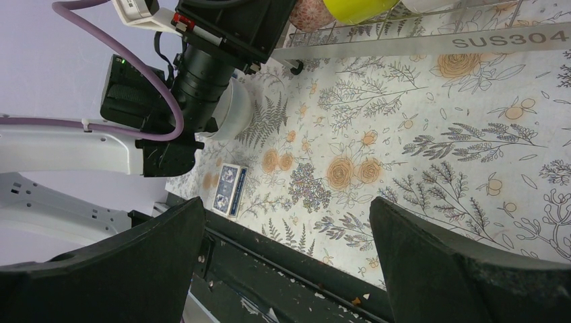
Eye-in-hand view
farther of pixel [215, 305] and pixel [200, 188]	Pixel [200, 188]
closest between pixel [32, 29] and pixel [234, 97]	Pixel [234, 97]
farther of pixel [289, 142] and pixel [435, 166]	Pixel [289, 142]
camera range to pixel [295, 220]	39.3 cm
